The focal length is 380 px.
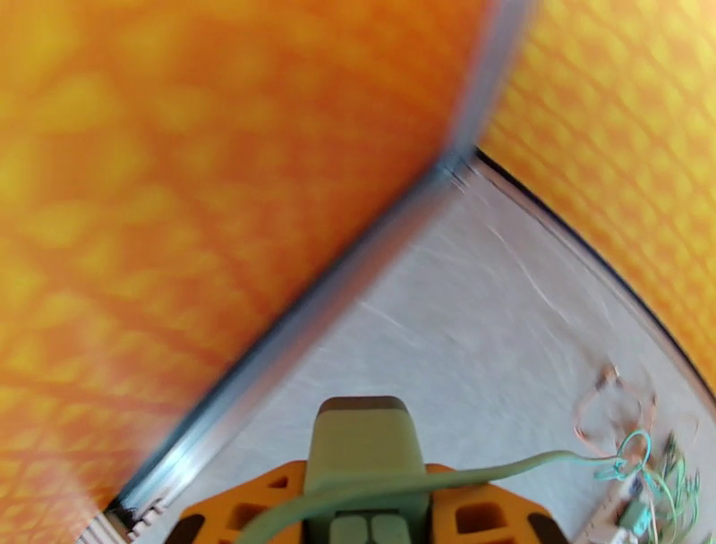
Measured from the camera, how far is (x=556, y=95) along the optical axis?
1.144ft

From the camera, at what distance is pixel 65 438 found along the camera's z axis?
0.649 feet

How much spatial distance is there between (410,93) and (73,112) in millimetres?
281

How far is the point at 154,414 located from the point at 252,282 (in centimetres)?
16.9

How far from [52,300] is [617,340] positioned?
593mm

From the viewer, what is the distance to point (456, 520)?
0.213 ft

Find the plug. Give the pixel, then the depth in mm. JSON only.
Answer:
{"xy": [635, 517], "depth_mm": 277}

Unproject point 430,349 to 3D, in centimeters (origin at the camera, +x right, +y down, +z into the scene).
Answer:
(7.9, 6.9, 41.4)

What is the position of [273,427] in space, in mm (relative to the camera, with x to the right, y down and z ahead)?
(-93, 150, 379)

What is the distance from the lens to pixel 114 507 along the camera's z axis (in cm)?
34.6

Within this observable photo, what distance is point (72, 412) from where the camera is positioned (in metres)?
0.193

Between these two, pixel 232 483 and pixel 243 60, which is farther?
pixel 232 483

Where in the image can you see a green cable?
[500, 470]

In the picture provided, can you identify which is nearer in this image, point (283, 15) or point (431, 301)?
point (283, 15)

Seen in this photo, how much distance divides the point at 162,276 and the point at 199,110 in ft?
0.350

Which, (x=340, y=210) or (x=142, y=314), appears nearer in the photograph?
(x=142, y=314)

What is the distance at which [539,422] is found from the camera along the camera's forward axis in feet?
1.275

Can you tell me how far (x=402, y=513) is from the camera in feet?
0.217

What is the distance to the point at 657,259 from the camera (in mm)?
385
